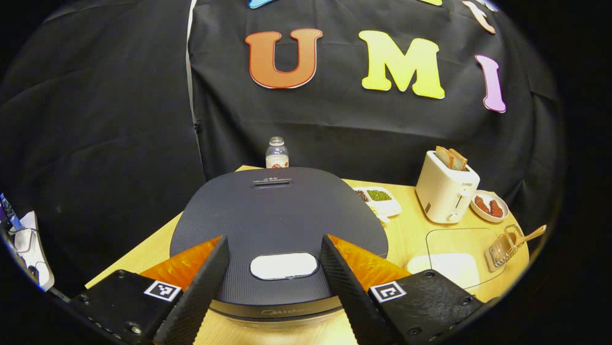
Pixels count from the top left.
Input: Tell which is farther away: point <247, 37> or point <236, 280>.
Output: Point <247, 37>
Input: So how far is point <236, 280> from point <247, 37> in mm?
Output: 847 millimetres
Input: Quick check: how far is point <364, 43> from point <396, 109> in mm?
Output: 302 millimetres
Input: What's the range from the camera to point <245, 282> in mm?
Output: 110 millimetres
Input: Judge whether point <356, 154> lies more than 940 millimetres away from the camera.
Output: No
Input: Would you say point <364, 43> or point <408, 179> is farther from the camera?
Output: Point <408, 179>
